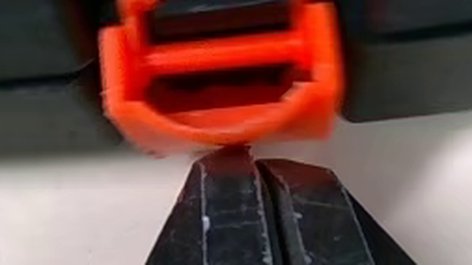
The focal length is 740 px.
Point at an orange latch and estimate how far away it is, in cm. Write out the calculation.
Pixel: (180, 94)
Opposite edges: (102, 64), (337, 40)
Apparent size = √((337 - 102)² + (64 - 40)²) = 236 px
Real size ≈ 2.6 cm
Depth = focal length · real size / apparent size = 740 · 2.6 / 236 = 8.2 cm
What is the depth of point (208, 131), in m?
0.088
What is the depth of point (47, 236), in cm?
11.9
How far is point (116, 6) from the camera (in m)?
0.086
